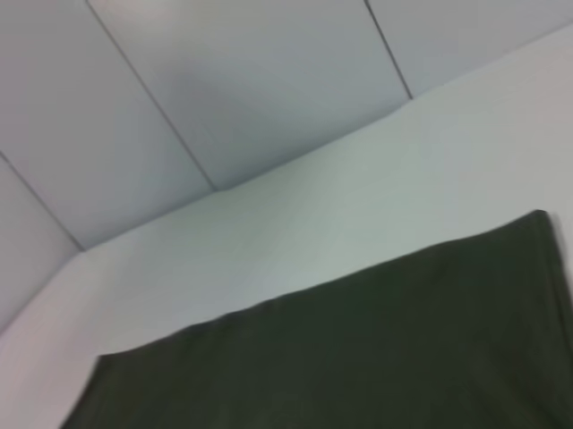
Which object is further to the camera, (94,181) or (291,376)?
(94,181)

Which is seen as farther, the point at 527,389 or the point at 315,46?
the point at 315,46

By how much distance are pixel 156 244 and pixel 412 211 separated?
524 mm

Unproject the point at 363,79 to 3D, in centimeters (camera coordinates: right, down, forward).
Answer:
(10.9, -21.0, 83.4)

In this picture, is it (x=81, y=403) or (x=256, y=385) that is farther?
(x=81, y=403)

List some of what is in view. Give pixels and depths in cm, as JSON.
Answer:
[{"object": "shirt", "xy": [358, 357], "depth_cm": 43.2}]

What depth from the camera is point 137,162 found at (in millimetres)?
1023

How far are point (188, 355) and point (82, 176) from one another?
0.63m

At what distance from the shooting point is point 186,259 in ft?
2.67

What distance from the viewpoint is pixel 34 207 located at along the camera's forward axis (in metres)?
1.14

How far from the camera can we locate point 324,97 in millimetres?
861

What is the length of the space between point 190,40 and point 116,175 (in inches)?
12.93

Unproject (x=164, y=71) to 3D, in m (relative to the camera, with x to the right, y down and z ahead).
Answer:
(-0.211, -0.241, 0.905)

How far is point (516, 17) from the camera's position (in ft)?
2.46

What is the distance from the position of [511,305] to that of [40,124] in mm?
930

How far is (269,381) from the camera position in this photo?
46.8cm

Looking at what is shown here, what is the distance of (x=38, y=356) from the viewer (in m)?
0.81

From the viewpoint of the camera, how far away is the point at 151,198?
106.5cm
